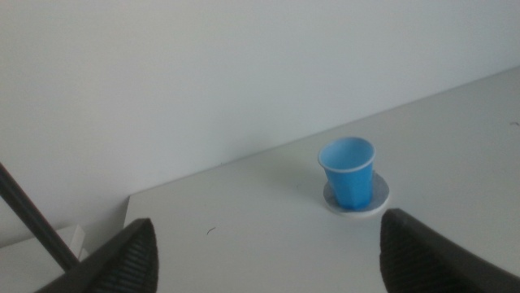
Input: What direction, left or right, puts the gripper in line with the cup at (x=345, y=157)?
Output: right
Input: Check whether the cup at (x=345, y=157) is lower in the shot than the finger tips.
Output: no
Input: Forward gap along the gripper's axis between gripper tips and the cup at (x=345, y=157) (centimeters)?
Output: 37.2
